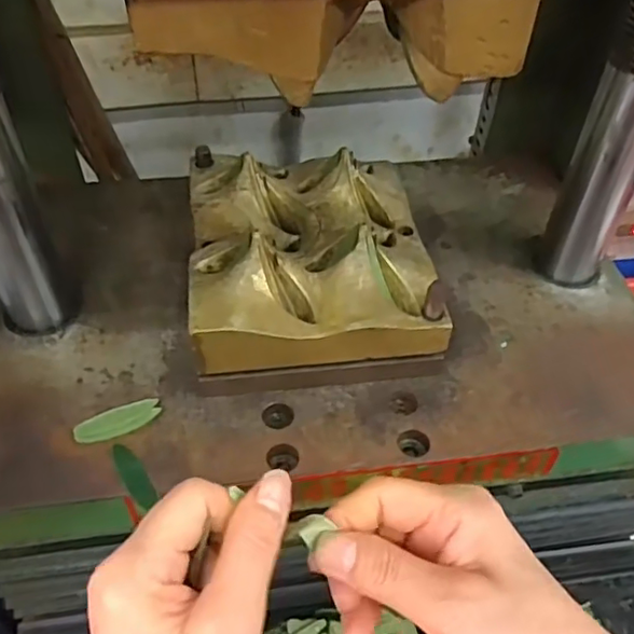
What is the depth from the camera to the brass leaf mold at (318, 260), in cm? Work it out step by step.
Opposite edges: (187, 322), (452, 322)
True size across the line of sight ≈ 19.5 cm
Size in the image = 452 − 187 = 265 px
Focal length ≈ 630 px
Distance from the camera = focal length × true size ÷ size in the image = 630 × 19.5 ÷ 265 = 46.4 cm
